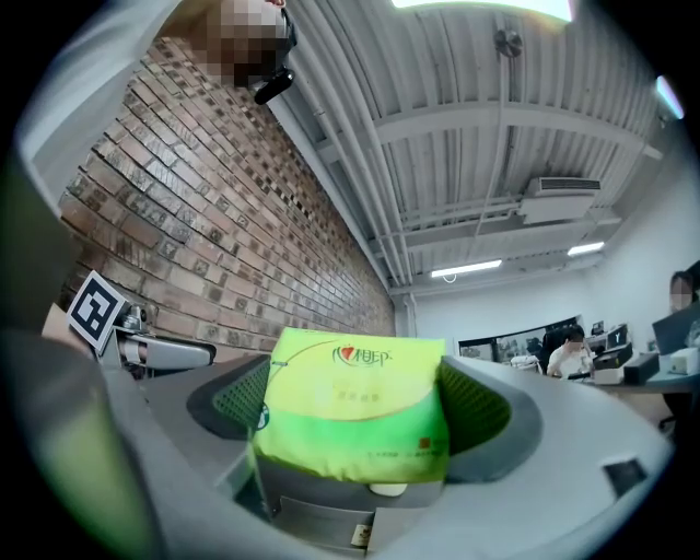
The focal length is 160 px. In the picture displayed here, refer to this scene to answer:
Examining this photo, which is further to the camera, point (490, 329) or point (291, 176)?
point (490, 329)

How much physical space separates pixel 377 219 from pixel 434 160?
3.247 ft

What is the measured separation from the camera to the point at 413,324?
3.498 metres

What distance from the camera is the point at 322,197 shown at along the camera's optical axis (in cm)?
122.7

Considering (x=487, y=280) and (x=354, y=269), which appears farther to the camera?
(x=487, y=280)

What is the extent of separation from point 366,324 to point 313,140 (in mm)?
1963

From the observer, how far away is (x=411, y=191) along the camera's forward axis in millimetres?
1859

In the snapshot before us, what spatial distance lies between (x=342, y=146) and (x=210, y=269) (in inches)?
55.92

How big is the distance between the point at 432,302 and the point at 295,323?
3542mm

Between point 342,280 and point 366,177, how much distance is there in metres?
0.911

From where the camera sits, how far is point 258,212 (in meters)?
0.645

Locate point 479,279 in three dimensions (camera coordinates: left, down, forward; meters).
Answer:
(-2.565, 0.046, 2.832)

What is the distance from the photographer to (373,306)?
7.219 feet

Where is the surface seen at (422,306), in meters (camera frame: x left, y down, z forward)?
(-1.654, 0.692, 3.643)

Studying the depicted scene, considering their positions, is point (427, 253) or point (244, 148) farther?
point (427, 253)

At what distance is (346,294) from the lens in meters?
1.403

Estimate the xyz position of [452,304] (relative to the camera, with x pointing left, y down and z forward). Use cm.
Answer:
(-225.3, 61.7, 334.6)

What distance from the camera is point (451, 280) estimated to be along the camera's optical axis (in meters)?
3.114

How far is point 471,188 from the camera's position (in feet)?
5.381

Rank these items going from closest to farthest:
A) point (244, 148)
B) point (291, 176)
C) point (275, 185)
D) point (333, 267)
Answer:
point (244, 148)
point (275, 185)
point (291, 176)
point (333, 267)

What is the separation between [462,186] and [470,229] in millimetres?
632

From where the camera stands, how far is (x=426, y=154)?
1.405 metres

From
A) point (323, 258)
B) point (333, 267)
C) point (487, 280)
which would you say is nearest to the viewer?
point (323, 258)
